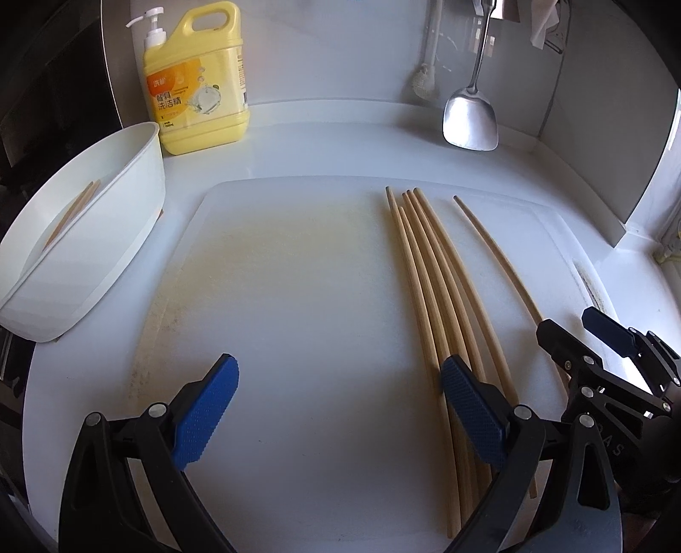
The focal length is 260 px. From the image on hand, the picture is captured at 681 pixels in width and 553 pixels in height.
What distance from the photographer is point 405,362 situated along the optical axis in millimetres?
127

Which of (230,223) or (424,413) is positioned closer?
(424,413)

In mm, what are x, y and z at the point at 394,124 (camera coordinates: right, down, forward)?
(87, -260, 361)

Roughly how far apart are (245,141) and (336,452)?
37.4cm

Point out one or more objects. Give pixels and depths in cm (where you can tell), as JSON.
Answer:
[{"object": "cutting board", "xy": [297, 297], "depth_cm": 14.8}, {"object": "white holder", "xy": [98, 229]}]

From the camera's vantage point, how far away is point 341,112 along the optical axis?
34.5 centimetres

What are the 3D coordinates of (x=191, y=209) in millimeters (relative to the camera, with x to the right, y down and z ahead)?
(-145, -73, 217)

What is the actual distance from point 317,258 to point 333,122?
303 mm

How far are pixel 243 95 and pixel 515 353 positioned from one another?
403 mm

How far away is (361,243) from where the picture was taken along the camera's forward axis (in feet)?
0.573

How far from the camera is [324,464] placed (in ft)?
0.316

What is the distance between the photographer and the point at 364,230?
18.3 centimetres

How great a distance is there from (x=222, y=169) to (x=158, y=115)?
0.495 ft

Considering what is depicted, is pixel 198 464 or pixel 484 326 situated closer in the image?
pixel 198 464

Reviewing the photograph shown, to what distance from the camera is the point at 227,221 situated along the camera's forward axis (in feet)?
0.618

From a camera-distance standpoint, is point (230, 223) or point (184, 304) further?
point (230, 223)

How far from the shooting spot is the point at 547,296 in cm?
15.5

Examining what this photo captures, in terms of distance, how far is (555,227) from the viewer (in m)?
0.213
